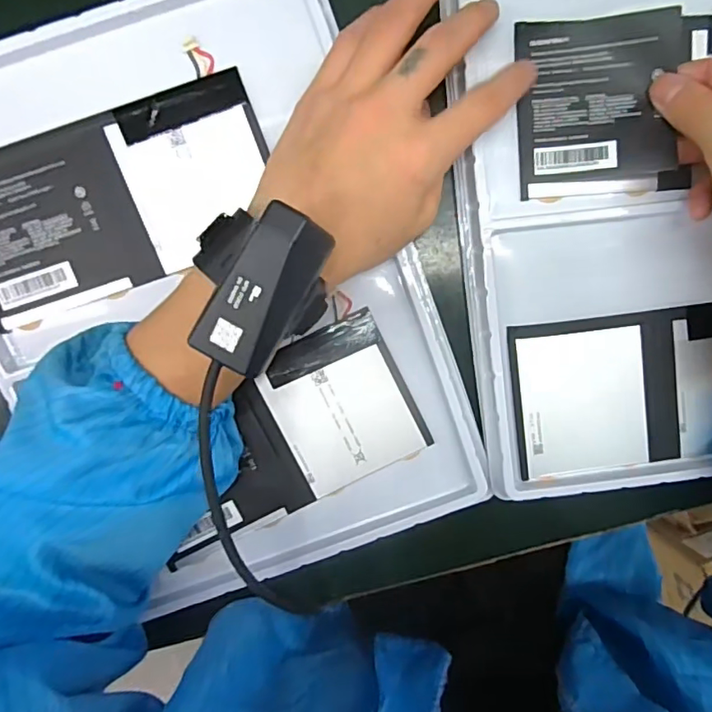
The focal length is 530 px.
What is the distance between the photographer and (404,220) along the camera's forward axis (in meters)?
0.263

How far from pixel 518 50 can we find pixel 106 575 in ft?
1.151

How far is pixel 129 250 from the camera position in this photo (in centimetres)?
31.3

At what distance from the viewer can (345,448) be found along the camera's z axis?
32.3 centimetres

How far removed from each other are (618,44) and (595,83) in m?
0.021

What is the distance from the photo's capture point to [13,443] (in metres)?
0.258

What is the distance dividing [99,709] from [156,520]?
93 millimetres

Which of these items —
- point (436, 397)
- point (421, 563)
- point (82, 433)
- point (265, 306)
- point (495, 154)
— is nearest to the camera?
point (265, 306)

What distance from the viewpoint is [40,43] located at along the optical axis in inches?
11.55

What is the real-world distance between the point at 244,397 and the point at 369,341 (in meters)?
0.081

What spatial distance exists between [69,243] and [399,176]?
0.626ft

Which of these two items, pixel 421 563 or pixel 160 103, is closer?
pixel 160 103

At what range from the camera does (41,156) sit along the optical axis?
0.311m

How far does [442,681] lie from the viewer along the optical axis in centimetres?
29.4

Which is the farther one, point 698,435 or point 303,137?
point 698,435

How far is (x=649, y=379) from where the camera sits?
29.6 centimetres

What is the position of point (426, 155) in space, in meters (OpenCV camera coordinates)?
(0.033, -0.091, 0.240)

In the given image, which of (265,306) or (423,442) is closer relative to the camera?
(265,306)

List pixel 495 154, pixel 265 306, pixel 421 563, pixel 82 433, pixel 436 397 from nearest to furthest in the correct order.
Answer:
pixel 265 306
pixel 82 433
pixel 495 154
pixel 436 397
pixel 421 563

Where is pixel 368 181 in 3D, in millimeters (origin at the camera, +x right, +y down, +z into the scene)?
(7, -79, 244)

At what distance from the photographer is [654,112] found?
264 millimetres

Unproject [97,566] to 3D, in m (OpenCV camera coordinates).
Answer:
(-0.127, 0.105, 0.286)

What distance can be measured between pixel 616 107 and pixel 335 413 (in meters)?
0.231
